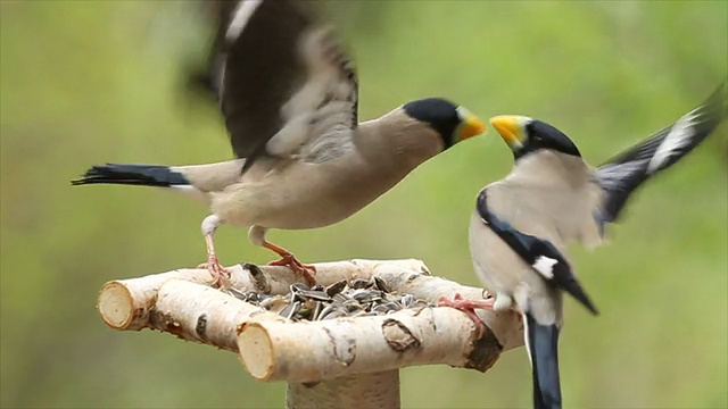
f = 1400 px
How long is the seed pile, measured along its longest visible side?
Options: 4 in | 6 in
4 in
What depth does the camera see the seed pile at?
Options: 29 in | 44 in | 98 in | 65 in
29 in
